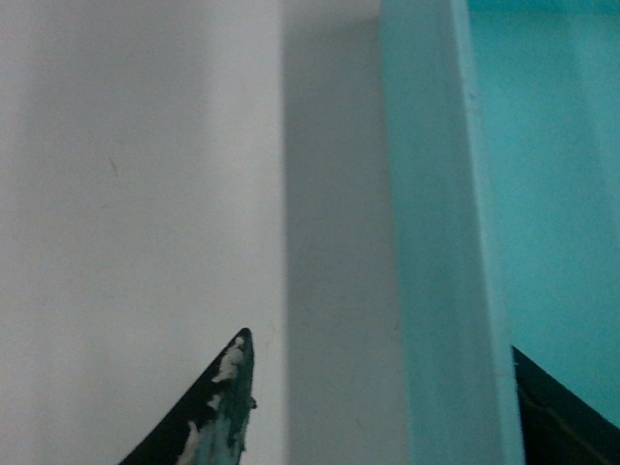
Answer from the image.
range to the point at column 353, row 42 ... 20.1 centimetres
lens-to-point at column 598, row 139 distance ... 19.3 centimetres
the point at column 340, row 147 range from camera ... 18.6 centimetres
